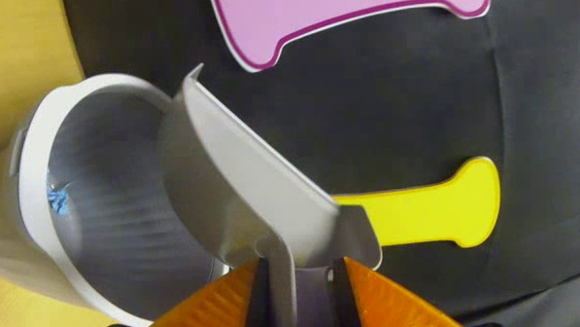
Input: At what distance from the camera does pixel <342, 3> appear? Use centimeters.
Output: I'd say 26.3 centimeters.
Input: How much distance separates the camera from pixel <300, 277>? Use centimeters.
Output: Estimated at 13.4 centimeters.
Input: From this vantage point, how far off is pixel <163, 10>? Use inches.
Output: It's about 12.4 inches away.
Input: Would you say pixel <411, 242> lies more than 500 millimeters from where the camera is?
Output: no
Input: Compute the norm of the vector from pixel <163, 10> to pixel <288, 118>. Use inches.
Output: About 8.6 inches.
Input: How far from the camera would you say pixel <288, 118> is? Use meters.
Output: It's about 0.338 meters away.
